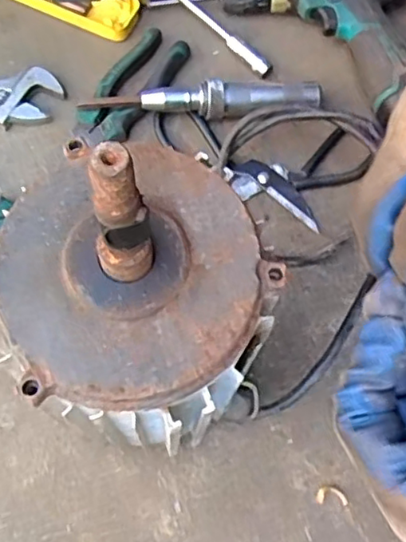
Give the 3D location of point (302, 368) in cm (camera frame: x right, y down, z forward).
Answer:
(7.8, 7.5, 49.7)

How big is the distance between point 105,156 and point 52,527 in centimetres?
32.2

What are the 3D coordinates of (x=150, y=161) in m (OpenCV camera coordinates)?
(-0.028, -0.058, 0.313)

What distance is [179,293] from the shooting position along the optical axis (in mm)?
287

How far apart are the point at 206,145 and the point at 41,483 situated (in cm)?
31.6

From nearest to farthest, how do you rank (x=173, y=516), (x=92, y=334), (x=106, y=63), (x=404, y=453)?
(x=404, y=453), (x=92, y=334), (x=173, y=516), (x=106, y=63)

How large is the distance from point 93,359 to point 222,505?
229 millimetres

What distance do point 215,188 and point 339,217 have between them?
26.3 centimetres

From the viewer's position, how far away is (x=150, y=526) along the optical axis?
1.466 ft

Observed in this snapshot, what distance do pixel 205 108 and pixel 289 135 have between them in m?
0.09

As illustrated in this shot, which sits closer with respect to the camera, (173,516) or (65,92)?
(173,516)

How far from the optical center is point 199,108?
21.94 inches

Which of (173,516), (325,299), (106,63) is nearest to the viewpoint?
(173,516)

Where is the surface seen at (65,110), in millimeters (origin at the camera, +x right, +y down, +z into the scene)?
(-131, -153, 564)

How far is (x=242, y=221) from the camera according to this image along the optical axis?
303 millimetres

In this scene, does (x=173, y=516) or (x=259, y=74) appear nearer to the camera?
(x=173, y=516)

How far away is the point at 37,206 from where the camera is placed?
0.30 metres

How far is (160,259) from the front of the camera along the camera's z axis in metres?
0.29

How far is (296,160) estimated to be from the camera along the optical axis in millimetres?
564

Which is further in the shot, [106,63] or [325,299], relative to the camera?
[106,63]

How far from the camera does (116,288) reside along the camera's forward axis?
283 millimetres

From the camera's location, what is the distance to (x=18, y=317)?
0.28 m

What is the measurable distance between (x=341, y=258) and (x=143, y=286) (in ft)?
0.94
